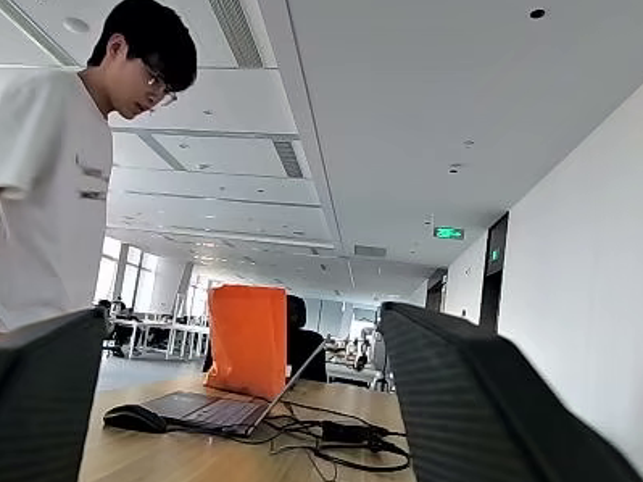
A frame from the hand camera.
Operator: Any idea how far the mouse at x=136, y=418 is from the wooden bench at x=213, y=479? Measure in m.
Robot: 0.221 m
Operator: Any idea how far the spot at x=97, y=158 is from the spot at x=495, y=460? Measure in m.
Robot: 1.075 m
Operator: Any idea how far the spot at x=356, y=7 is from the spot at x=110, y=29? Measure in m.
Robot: 1.157 m
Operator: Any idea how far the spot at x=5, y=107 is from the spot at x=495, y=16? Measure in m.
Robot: 1.710 m
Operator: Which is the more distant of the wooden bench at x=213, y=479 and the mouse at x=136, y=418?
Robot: the mouse
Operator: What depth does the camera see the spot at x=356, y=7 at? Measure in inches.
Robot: 75.3 in
